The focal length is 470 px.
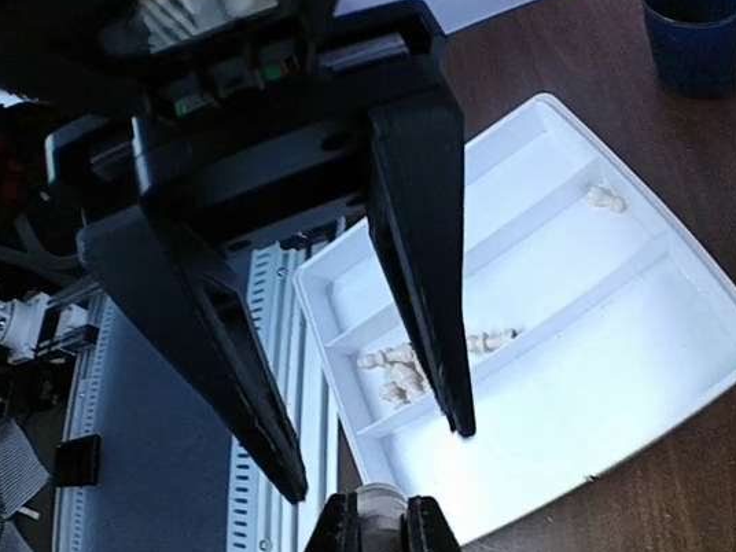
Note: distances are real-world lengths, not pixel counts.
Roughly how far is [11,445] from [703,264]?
3.734ft

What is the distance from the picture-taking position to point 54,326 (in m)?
0.772

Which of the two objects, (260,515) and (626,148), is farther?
(260,515)

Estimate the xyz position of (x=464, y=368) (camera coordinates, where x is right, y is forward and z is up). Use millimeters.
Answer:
(22, 103, -21)

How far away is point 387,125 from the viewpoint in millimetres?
90

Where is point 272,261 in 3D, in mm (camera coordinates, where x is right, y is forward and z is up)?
(-105, 505, 16)

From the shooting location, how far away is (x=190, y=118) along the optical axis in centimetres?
8.8

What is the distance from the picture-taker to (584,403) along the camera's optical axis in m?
0.278

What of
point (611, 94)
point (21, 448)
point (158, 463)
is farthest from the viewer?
point (21, 448)

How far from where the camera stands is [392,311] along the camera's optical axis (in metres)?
0.365

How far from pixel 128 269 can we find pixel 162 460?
1.591 feet

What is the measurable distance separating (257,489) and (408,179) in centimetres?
38.5

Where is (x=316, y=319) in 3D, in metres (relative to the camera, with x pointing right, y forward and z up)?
(-0.044, 0.393, -0.037)

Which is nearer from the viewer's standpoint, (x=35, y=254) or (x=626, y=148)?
(x=626, y=148)

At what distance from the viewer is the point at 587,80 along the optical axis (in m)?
0.379

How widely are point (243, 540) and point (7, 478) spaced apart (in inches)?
28.22

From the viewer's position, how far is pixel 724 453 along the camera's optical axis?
0.215 metres

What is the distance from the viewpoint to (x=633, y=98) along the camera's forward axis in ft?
1.131

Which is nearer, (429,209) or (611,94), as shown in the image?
(429,209)

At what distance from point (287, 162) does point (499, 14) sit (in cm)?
51.2

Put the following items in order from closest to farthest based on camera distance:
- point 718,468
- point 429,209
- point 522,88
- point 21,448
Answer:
point 429,209 < point 718,468 < point 522,88 < point 21,448

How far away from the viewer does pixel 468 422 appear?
106mm

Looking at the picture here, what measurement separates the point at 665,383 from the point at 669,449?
0.043 metres
